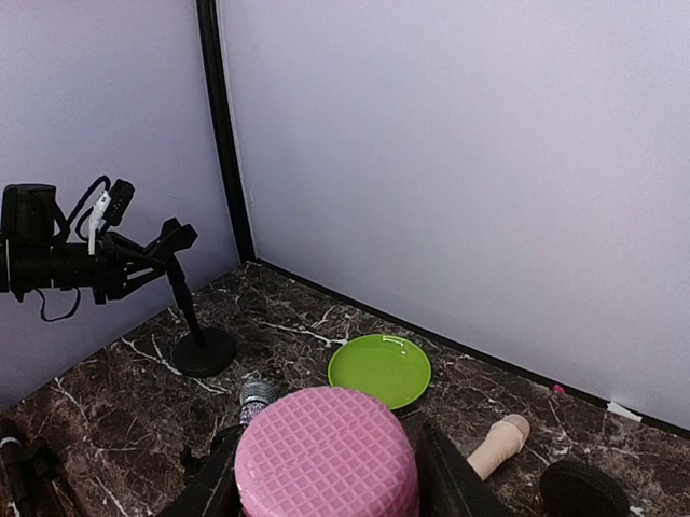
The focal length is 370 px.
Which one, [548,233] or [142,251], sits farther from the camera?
[142,251]

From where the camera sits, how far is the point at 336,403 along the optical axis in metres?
0.080

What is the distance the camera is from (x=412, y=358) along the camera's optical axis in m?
0.538

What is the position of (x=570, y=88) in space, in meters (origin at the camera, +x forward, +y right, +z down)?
(0.326, 0.265, -0.192)

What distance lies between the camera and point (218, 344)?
59.5 centimetres

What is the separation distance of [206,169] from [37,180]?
36.6 centimetres

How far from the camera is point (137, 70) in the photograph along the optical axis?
566 millimetres

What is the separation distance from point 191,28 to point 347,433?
0.799 m

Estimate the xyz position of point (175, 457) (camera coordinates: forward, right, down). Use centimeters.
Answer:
(41.6, -21.5, 26.6)

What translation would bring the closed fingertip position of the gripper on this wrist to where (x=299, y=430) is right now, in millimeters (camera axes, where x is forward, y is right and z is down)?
(-21, -8, -15)

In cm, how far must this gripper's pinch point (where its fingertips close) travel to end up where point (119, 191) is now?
40.9

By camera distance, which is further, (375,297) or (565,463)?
(375,297)

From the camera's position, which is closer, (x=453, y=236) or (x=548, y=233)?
(x=548, y=233)

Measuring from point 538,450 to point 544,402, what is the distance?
0.085 meters

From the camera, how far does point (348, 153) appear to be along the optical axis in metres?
0.581

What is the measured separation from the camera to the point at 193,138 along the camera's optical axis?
0.712m

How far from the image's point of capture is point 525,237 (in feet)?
1.461

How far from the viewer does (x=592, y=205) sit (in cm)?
36.7

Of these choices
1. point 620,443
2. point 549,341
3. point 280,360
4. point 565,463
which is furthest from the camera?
point 280,360

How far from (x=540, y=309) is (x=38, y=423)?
81.9cm

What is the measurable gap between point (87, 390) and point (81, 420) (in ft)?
0.222

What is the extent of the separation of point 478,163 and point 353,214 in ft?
0.813

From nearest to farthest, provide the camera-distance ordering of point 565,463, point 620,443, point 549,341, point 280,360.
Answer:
point 565,463, point 620,443, point 549,341, point 280,360

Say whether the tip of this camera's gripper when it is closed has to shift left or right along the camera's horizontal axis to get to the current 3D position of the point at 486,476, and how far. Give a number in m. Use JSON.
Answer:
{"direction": "right", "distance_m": 0.171}

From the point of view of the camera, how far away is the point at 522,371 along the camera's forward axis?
0.518 m

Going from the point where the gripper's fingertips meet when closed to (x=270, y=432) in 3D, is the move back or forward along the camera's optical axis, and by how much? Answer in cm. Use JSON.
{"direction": "back", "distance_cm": 2.2}

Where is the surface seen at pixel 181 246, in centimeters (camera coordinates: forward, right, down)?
(48.7, -21.5, -1.9)
